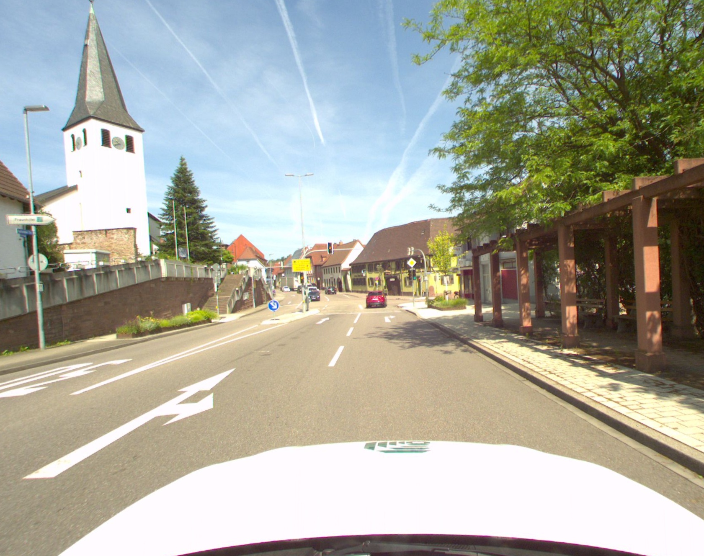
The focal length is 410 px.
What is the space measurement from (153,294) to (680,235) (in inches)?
1131

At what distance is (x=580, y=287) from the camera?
12632 mm

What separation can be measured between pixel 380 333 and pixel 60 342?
12756mm

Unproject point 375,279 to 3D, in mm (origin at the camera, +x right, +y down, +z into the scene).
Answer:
(4069, 338, 63831)

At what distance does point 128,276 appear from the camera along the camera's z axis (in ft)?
79.1

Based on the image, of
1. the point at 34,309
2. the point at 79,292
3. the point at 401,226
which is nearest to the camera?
the point at 34,309

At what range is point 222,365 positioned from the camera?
29.6ft

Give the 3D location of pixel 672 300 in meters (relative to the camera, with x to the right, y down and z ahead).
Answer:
(7.47, 0.51, 8.73)

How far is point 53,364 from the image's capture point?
39.2ft

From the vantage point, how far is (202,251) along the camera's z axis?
5423 centimetres

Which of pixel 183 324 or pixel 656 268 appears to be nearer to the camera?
pixel 656 268

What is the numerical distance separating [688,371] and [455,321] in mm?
11479

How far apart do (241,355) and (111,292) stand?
15164 millimetres

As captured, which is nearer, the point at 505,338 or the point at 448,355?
the point at 448,355

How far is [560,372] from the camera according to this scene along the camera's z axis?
631cm

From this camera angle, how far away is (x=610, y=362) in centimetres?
660

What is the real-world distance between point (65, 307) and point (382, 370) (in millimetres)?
15838

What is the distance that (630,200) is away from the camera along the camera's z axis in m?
6.12

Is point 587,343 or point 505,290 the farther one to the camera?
point 505,290

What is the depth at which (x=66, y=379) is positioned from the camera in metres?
8.56

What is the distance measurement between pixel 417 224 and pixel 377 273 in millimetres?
12042

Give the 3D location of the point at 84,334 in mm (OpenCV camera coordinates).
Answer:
(-11685, 2505, 19231)

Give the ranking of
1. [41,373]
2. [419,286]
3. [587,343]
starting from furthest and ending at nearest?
[419,286], [41,373], [587,343]
